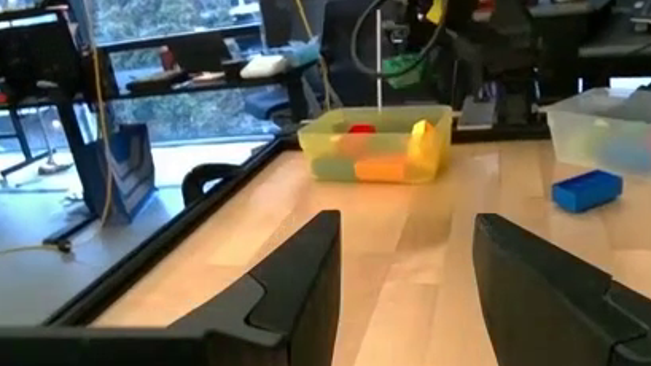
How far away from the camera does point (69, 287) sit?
2.391 metres

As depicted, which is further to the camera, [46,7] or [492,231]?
[46,7]

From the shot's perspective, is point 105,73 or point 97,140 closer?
point 105,73

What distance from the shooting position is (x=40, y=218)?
126.52 inches

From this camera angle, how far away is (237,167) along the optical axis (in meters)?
0.719

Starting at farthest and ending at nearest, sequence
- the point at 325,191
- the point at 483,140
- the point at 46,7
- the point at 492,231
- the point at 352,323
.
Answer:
the point at 46,7 → the point at 483,140 → the point at 325,191 → the point at 352,323 → the point at 492,231

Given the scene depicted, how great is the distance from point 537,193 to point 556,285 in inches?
20.37

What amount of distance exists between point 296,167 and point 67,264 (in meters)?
2.254

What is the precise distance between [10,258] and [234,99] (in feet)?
5.446

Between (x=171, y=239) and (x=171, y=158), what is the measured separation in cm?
338.6

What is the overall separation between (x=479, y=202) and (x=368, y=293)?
190mm

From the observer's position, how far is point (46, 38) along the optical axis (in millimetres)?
2297

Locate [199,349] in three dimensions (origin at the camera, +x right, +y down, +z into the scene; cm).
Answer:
(-0.9, 1.2, 3.8)

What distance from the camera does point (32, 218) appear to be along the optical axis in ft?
10.622

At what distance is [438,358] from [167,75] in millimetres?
2282

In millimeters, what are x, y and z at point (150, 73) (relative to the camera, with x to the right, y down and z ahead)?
(-871, -547, 2577)

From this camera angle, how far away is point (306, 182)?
2.257 ft

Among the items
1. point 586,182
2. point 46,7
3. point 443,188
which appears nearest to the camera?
point 586,182

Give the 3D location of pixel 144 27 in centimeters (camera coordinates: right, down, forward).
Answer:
(-128.9, -110.8, 365.1)

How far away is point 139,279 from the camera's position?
1.699 ft

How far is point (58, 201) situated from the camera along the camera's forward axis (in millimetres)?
3463

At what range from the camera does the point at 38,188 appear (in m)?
3.757

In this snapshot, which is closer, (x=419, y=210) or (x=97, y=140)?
(x=419, y=210)
